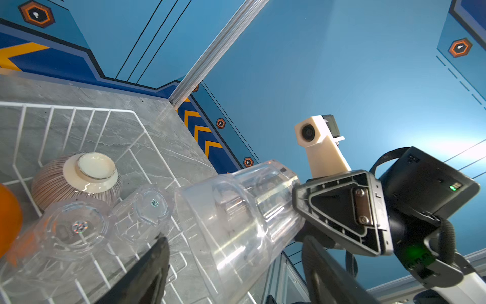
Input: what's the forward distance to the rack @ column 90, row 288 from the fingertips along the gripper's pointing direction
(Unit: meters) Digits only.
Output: 0.076
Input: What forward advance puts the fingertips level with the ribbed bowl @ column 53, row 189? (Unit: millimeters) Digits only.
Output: 129
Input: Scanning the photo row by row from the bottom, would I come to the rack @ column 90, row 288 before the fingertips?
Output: yes
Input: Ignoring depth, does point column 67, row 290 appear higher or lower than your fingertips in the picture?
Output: lower
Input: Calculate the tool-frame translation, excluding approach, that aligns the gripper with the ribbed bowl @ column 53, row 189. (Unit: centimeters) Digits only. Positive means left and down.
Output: 25.2, 6.4
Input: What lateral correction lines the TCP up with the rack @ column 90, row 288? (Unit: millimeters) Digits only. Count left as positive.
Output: 210
